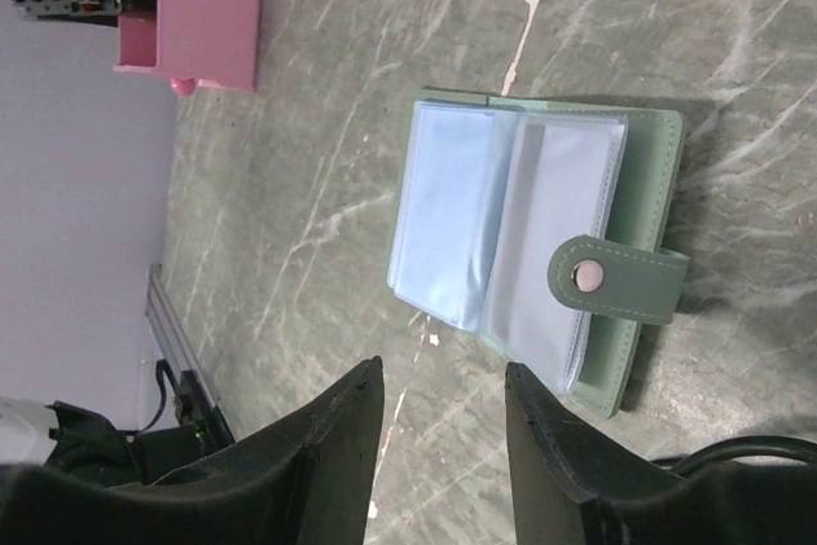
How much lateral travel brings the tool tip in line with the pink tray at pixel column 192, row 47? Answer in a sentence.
Lining my fingers up with the pink tray at pixel column 192, row 47 takes a sideways move of 0.199 meters to the left.
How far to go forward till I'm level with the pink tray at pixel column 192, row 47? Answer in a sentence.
Depth-wise, along the approach, the pink tray at pixel column 192, row 47 lies in front of the fingers by 0.333 meters.
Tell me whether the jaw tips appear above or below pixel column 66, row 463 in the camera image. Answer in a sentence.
In the camera image, the jaw tips are above pixel column 66, row 463.
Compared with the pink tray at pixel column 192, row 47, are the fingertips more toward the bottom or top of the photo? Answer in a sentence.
The fingertips are nearer the bottom of the photo than the pink tray at pixel column 192, row 47.
